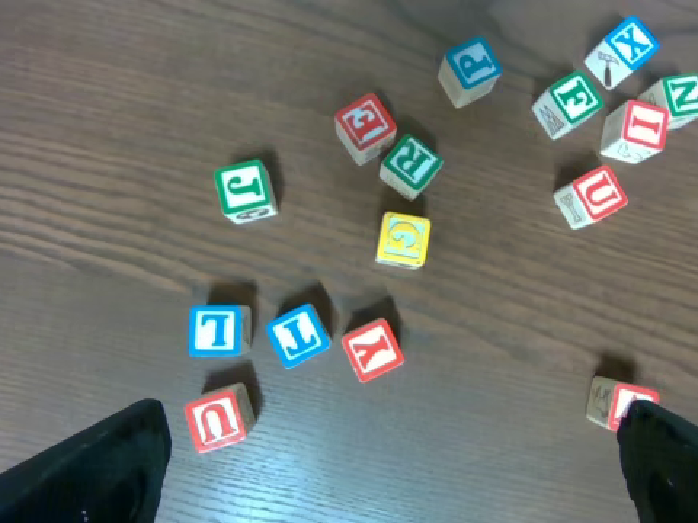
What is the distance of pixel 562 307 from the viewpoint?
317 mm

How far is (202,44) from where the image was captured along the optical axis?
338 millimetres

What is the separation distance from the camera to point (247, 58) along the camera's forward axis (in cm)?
33.7

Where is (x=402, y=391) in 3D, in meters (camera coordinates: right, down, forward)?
(0.036, 0.087, 0.313)

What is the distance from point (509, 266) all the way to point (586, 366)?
3.45 inches

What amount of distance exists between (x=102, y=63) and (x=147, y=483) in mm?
329

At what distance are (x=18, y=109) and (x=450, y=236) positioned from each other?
303 millimetres

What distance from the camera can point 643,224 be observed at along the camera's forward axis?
322mm

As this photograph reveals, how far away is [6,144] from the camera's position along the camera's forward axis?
13.09 inches

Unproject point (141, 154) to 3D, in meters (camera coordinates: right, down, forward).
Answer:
(-0.139, -0.072, 0.331)

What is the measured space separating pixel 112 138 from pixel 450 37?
246 mm

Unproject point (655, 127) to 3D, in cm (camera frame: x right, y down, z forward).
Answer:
(20.4, -9.0, 29.6)

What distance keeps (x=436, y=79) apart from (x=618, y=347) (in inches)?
9.05

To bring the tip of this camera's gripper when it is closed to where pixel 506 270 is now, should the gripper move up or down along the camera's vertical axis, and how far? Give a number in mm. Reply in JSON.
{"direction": "up", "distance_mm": 27}

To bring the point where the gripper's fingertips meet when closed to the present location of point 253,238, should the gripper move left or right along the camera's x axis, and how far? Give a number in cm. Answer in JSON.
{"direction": "left", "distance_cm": 7.0}

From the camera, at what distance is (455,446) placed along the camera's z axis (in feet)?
1.014

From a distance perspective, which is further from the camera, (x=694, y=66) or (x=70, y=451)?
(x=694, y=66)

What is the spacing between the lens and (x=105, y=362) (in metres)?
0.317

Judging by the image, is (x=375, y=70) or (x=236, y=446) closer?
(x=236, y=446)

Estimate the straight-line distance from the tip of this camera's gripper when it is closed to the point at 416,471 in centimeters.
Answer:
24.0

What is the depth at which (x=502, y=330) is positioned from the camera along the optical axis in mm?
316

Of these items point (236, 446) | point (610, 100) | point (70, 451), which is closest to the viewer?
point (70, 451)

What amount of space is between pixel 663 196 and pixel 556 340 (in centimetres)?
13.4

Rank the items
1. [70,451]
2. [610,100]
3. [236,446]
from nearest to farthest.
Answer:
[70,451]
[236,446]
[610,100]

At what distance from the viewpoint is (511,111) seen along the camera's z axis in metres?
0.331

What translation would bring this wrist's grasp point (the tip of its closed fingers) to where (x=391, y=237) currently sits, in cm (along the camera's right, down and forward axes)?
(2.0, -4.9, 19.8)

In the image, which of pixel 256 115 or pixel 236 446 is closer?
pixel 236 446
